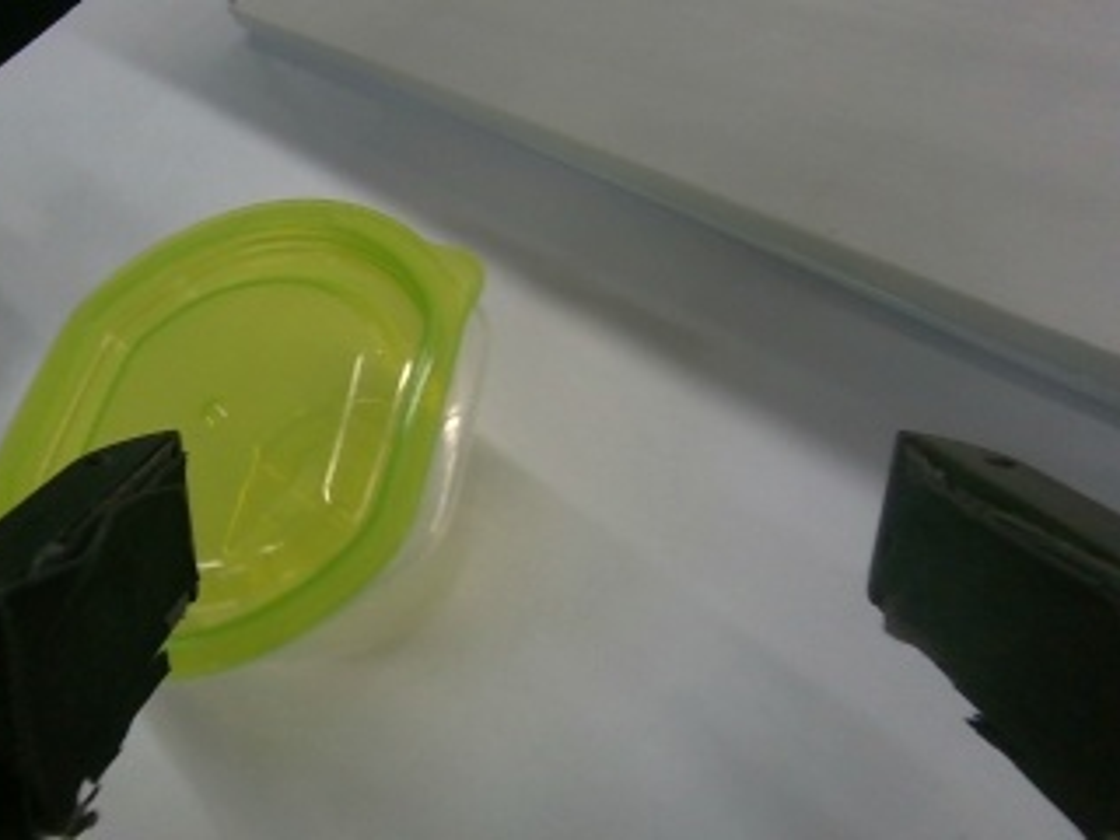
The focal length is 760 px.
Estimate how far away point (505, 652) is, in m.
0.17
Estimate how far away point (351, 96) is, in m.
0.29
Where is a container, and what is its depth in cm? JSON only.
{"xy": [281, 334], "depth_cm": 16.2}
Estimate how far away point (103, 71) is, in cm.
36.1
